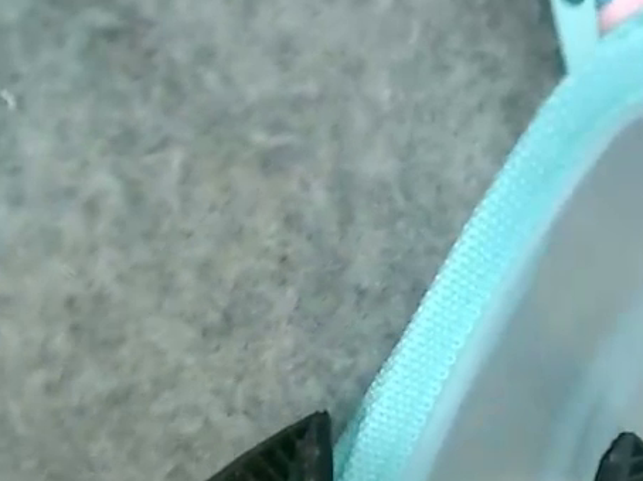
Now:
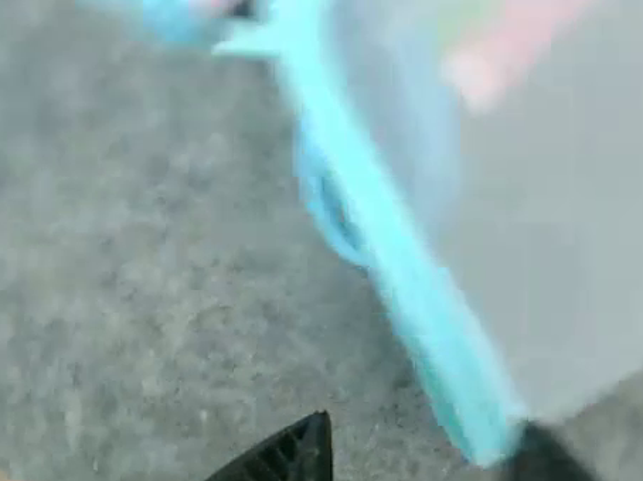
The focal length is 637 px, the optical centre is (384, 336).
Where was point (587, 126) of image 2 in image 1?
out of view
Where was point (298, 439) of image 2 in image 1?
on the gripper
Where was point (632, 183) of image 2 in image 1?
out of view
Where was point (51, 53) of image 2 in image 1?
[359, 208]
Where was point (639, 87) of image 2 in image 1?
out of view
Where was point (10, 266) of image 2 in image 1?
[196, 416]
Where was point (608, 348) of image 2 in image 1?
out of view
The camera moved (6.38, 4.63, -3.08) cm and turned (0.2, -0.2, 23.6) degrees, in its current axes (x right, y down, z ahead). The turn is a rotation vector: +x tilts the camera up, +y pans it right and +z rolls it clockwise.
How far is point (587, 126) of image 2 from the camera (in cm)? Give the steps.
Same point in image 1: out of view, so can't triangulate
Depth ≈ 18.3 cm
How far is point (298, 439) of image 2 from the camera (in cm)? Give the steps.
Same point in image 1: it moves with the camera, so can't triangulate
Depth ≈ 12.2 cm
